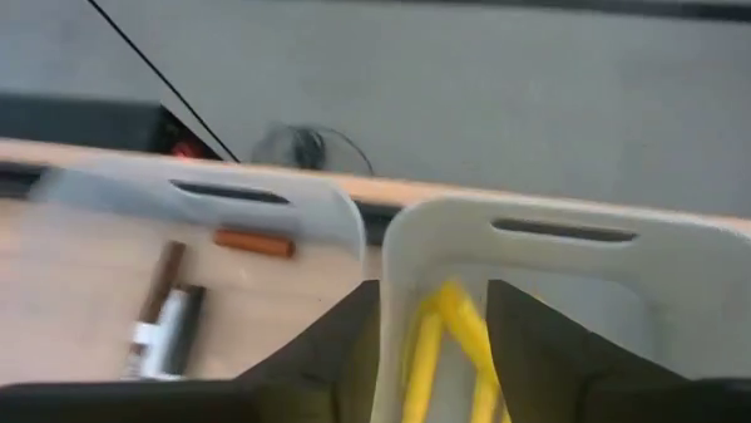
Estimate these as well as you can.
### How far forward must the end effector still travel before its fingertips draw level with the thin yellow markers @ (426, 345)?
7.0 centimetres

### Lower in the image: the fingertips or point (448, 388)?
point (448, 388)

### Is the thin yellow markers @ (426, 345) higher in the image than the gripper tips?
no

